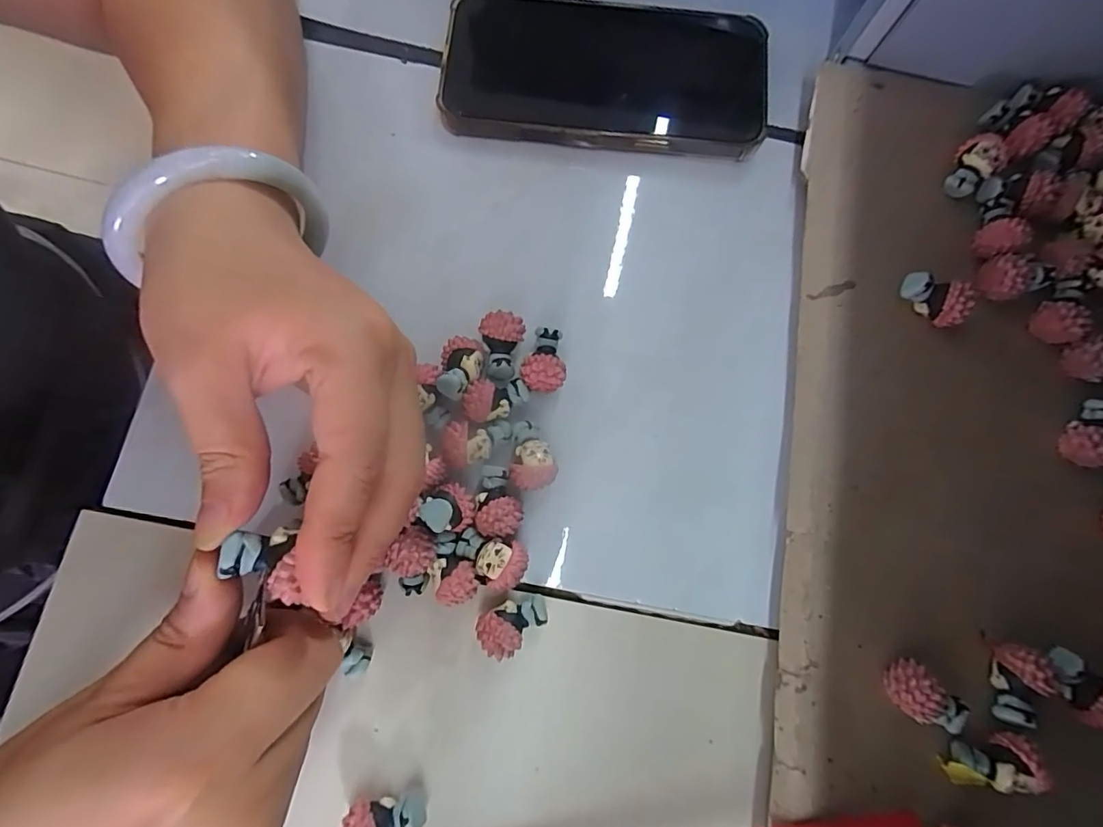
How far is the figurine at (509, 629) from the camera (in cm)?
20.4
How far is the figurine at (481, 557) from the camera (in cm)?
20.7
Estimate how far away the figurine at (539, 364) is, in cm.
22.6
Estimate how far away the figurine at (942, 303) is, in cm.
22.3
